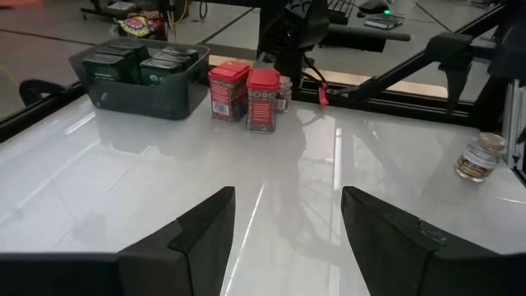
Could you tell me how far to the left or right the jar at pixel <477, 161> is from the fingers (cm)? Use a full sentence.
The lateral offset of the jar at pixel <477, 161> from the gripper fingertips is 26.5 cm right.
how much do we shift the wrist sideways to center the fingers on the dark green boxy tin at pixel <156, 68>
Measure in cm. Use a full sentence.
The horizontal offset in the image from the tool tip to the dark green boxy tin at pixel <156, 68> is 17.4 cm left.
I need the approach-axis distance from the fingertips to the dark green boxy tin at pixel <156, 68>. Measure in cm. Use a full sentence.
Projected onto the approach axis, the distance from the fingertips to the dark green boxy tin at pixel <156, 68> comes to 31.8 cm.
